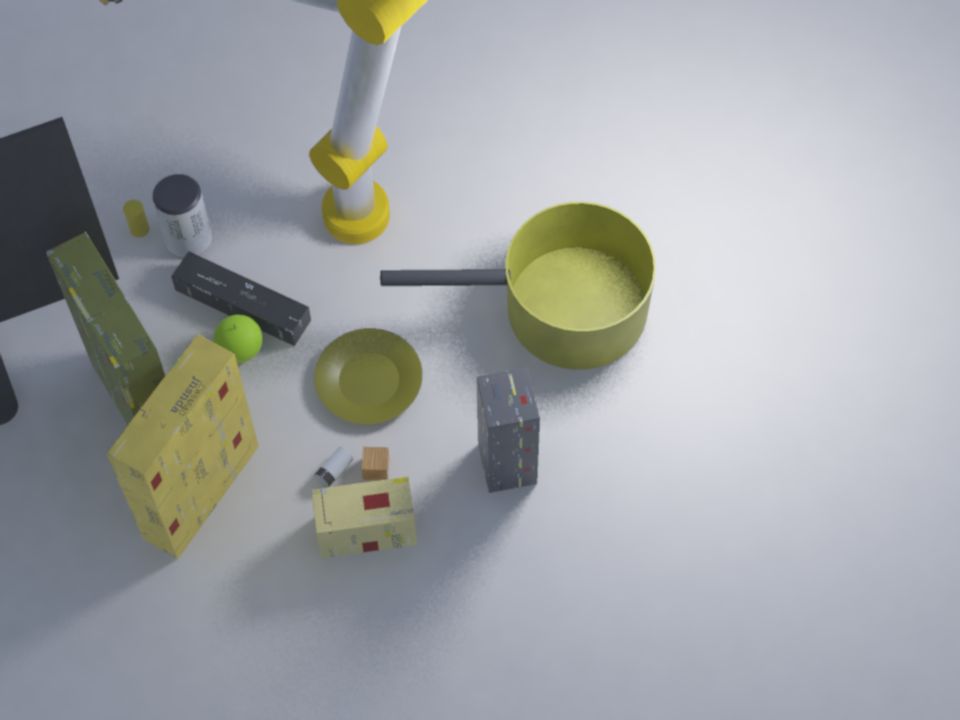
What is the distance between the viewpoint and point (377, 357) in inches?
102.04

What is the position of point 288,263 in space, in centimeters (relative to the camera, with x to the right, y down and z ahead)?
(-26.8, -13.5, 266.7)

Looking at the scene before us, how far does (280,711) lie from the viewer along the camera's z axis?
7.764 feet

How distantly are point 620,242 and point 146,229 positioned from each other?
26.20 inches

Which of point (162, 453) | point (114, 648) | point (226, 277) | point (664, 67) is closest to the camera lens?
point (162, 453)

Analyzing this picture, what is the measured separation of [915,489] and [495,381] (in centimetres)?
58.7

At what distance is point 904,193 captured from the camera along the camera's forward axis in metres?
2.712

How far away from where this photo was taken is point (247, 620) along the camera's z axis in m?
2.422

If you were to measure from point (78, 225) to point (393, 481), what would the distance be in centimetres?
50.9

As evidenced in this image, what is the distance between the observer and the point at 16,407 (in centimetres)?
255.6

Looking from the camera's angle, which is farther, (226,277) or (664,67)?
(664,67)

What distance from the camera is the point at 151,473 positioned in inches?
88.39

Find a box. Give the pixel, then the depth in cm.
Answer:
(241, 297), 259.6 cm

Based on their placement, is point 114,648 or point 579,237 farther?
point 579,237

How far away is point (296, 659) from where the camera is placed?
2398mm

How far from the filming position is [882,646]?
7.869ft

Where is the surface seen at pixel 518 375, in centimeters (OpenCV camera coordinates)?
(4.8, 1.9, 236.0)

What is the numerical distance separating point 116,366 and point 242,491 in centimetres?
32.1

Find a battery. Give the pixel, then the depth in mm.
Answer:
[334, 466], 2493 mm
